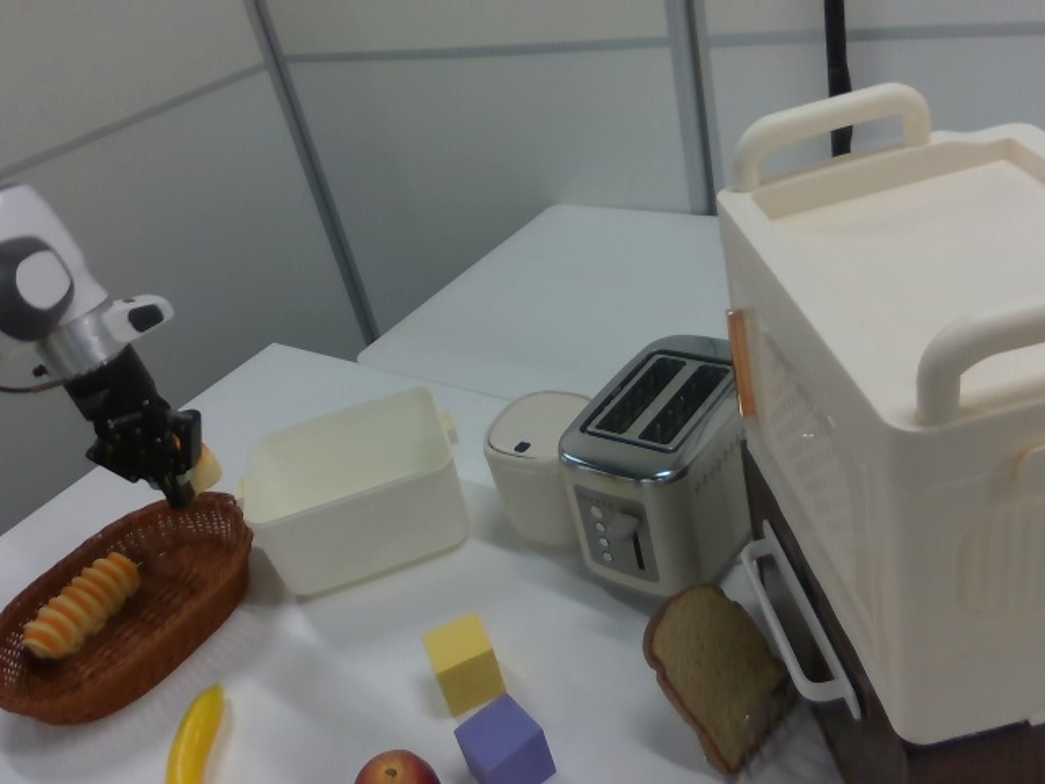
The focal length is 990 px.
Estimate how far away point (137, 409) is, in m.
1.00
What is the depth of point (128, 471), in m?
1.04
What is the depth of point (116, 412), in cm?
97.6
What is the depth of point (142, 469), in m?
1.03
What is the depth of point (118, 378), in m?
0.97
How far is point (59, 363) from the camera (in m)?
0.94
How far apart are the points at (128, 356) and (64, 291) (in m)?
0.11
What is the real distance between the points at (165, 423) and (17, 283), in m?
0.22
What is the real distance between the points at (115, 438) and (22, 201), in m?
0.25
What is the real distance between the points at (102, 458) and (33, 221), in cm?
26.0
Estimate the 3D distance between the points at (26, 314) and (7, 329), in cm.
2.0
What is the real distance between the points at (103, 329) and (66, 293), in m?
0.07
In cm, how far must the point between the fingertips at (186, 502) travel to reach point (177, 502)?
1.1
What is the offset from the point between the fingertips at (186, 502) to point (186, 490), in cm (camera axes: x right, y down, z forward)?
0.5, -1.4, -1.6
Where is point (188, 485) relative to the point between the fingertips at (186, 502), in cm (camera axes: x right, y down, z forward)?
0.7, -1.9, -1.7
